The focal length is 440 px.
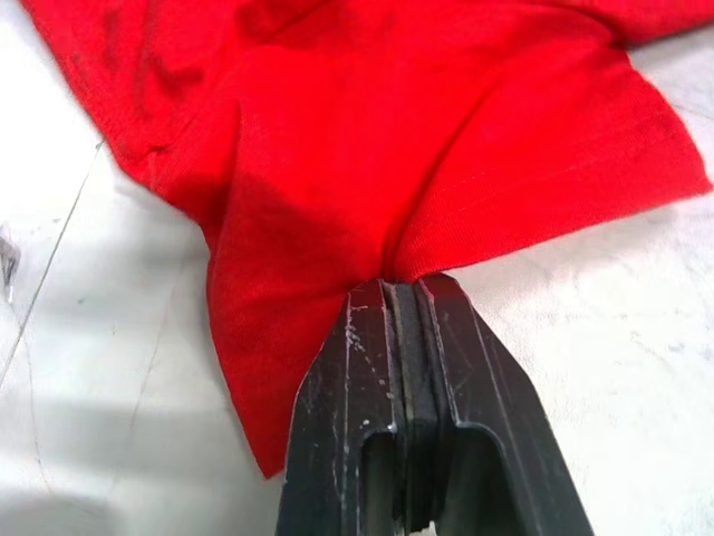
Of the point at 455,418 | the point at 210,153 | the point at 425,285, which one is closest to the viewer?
the point at 455,418

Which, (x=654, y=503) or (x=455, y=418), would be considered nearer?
(x=455, y=418)

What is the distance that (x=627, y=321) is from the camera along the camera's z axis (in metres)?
0.10

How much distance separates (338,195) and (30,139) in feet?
0.36

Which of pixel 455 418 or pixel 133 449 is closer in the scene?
pixel 455 418

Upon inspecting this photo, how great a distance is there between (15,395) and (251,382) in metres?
0.07

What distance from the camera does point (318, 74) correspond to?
0.12 metres

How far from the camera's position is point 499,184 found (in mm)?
97

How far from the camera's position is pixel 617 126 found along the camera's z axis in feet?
0.34

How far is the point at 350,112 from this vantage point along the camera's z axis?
0.360 ft

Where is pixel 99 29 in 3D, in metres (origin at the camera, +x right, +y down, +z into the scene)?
(-0.083, -0.076, 0.139)

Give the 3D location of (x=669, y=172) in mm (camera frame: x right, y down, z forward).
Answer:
(70, -21, 97)

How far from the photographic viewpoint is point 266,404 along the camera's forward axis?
91 millimetres

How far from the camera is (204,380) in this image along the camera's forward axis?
10.4 centimetres

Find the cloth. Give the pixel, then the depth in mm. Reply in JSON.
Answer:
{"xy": [368, 166], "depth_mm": 104}

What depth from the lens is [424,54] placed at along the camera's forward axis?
0.12 m

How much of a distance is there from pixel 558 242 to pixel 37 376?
13.2 cm

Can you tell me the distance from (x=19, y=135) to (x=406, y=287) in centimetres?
13.9
